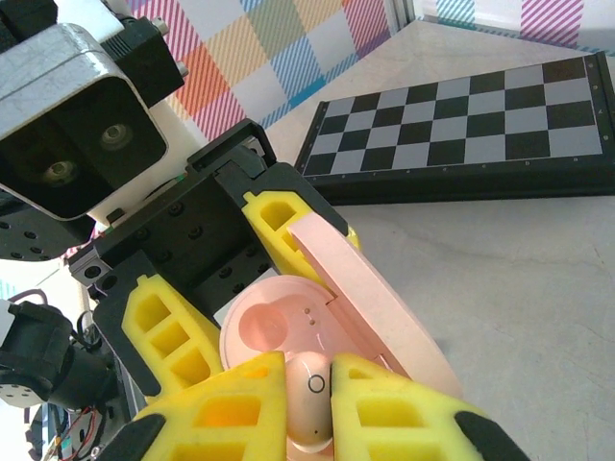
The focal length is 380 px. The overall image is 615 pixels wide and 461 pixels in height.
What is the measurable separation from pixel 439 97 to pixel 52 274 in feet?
2.335

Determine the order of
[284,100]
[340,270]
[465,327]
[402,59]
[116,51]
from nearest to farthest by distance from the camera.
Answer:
[340,270] → [116,51] → [465,327] → [402,59] → [284,100]

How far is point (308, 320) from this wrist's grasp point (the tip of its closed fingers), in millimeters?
23

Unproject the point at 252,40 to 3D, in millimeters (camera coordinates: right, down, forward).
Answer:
(-88, -331, 651)

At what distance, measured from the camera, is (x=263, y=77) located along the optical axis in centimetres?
69.7

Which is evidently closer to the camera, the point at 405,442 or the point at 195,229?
the point at 405,442

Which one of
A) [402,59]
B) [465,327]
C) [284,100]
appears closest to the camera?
[465,327]

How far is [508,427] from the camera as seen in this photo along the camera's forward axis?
28.7 centimetres

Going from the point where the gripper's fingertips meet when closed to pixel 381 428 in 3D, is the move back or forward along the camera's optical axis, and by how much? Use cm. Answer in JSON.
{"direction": "back", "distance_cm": 3.4}

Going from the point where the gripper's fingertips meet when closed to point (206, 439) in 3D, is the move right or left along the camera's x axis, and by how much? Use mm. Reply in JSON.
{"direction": "left", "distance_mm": 16}

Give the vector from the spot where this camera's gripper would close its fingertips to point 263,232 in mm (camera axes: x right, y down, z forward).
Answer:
(-15, -35, 40)

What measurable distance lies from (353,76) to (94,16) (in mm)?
630

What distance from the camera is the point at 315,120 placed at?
0.567m

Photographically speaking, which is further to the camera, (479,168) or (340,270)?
(479,168)

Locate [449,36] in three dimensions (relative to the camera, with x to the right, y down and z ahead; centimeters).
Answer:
(25.0, -33.6, 64.1)

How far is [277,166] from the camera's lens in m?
0.144

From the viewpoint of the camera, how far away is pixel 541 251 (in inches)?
14.13

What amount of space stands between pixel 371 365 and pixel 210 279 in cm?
10.7

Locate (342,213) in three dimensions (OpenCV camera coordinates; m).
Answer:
(0.051, -0.023, 0.489)

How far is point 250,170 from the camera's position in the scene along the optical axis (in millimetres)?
145

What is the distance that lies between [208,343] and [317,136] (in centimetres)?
45.6

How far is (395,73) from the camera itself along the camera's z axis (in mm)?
635

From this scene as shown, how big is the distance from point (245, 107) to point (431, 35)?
1.177 ft

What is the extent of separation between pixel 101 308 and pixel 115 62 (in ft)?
0.254

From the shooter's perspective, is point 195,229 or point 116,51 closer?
point 116,51

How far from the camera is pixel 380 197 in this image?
1.536 feet

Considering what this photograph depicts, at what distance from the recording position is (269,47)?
67.4 centimetres
